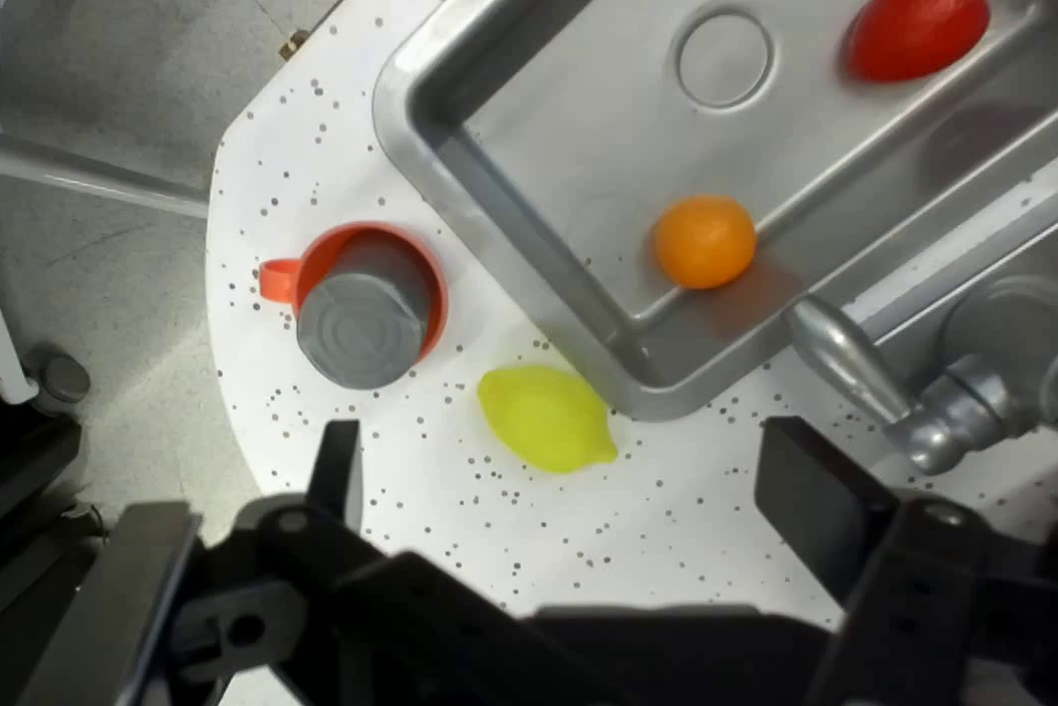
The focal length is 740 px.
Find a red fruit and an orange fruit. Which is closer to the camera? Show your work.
Red fruit: at (919, 37), depth ≈ 27.1 cm
Orange fruit: at (704, 242), depth ≈ 30.9 cm
Depths: 27.1 < 30.9
Answer: red fruit
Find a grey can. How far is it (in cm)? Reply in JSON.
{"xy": [362, 327], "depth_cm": 24.6}
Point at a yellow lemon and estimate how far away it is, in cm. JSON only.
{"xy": [550, 420], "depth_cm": 31.1}
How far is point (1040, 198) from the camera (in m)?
0.259
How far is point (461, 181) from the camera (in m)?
0.281
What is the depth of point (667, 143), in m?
0.330
